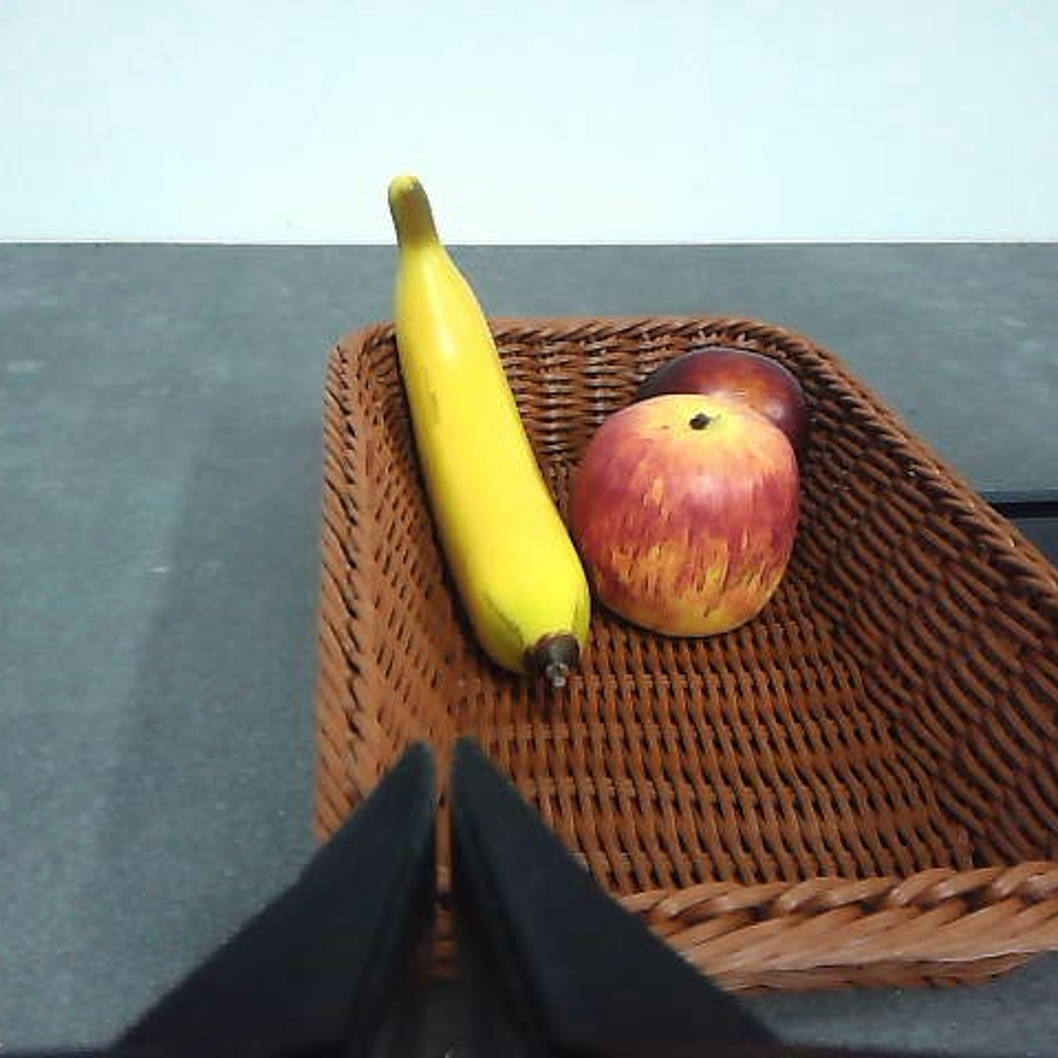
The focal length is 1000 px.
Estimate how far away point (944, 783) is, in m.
0.270
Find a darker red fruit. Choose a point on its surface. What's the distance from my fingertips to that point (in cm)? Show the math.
Where the fingertips would meet: at (452, 770), depth ≈ 12.3 cm
Darker red fruit: at (735, 382), depth ≈ 35.3 cm
Ahead = object depth - fingertip depth = 35.3 - 12.3 = 23.0 cm
Right of the fingertips ≈ 10.1 cm
Down from the fingertips ≈ -8.2 cm
Total distance = sqrt(ahead^2 + right^2 + down^2) = sqrt(23.0^2 + 10.1^2 + (-8.2)^2) = 26.4 cm
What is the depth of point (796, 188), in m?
0.757
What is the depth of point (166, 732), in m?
0.297
